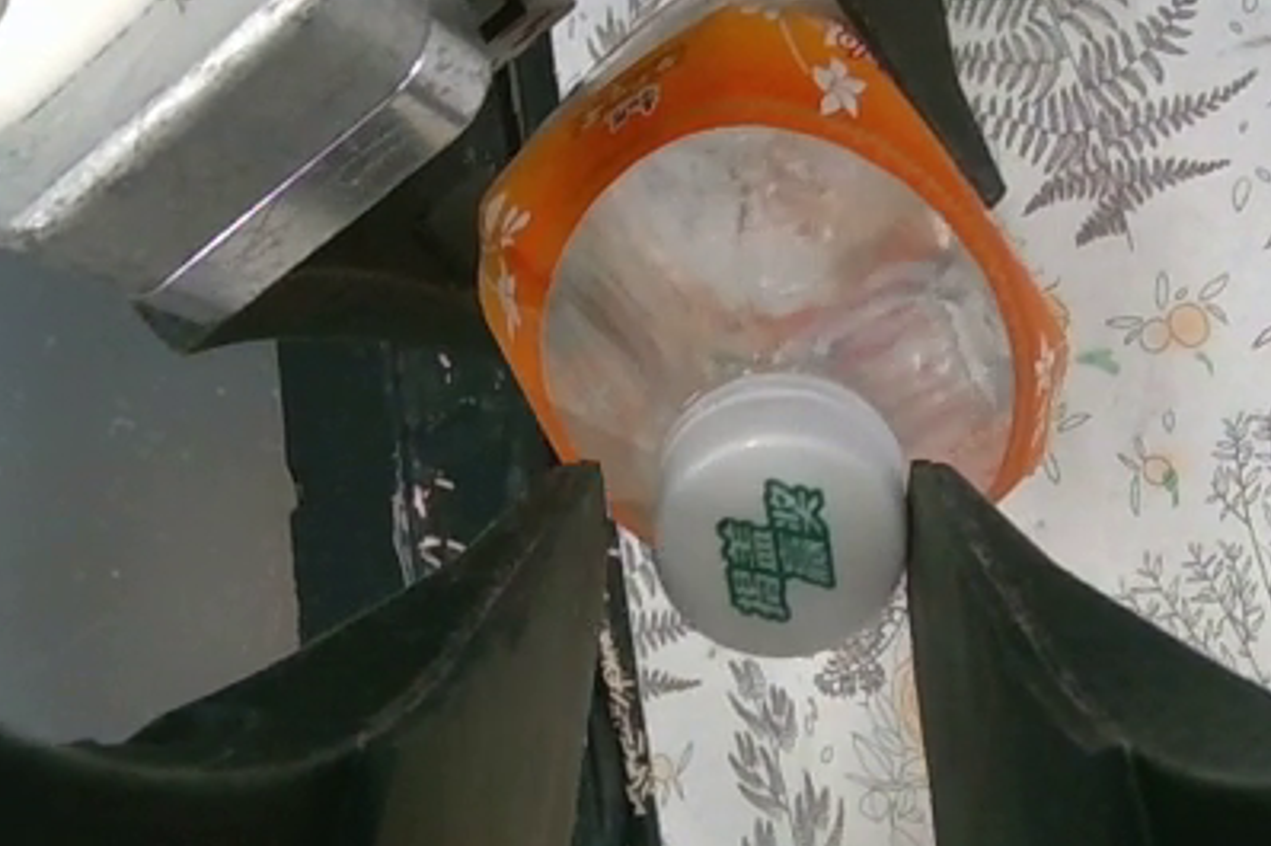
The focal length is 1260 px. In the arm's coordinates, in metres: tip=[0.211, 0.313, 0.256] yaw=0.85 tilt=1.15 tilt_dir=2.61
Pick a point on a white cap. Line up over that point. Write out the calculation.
White cap: at (783, 470)
Going straight down, the gripper lands at: (755, 488)
Offset right in the image ≈ 0.008 m
Offset up in the image ≈ 0.000 m
Image right, in the arm's axes = (cos(yaw), sin(yaw)) = (cos(0.85), sin(0.85)) = (0.660, 0.751)
Image up, in the arm's axes = (-sin(yaw), cos(yaw)) = (-0.751, 0.660)
Move = offset right × image right + offset up × image up = 0.008 × (0.660, 0.751) + 0.000 × (-0.751, 0.660) = (0.005, 0.006) m
New position = tip + move = (0.211, 0.313) + (0.005, 0.006) = (0.216, 0.319) m
Length of the move = √(0.005² + 0.006²) = 0.008 m
Lined up already (within 0.02 m)? 0.008 < 0.02, so yes
